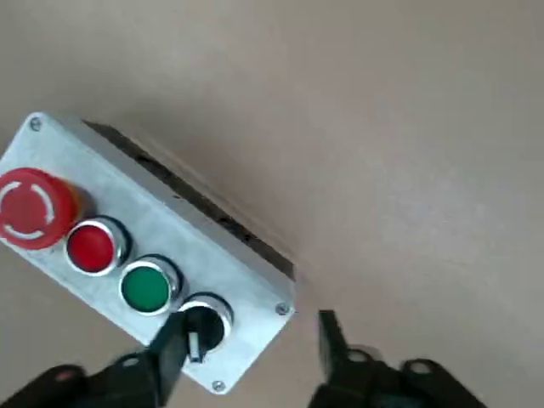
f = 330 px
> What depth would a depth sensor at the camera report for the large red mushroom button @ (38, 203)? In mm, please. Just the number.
146
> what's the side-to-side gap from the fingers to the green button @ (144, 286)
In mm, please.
53 to the left
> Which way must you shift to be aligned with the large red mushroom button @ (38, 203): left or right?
left
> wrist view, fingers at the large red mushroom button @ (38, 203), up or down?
up
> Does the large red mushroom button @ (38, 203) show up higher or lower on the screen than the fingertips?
higher
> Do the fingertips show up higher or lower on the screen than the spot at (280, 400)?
higher
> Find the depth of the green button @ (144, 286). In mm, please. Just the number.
157
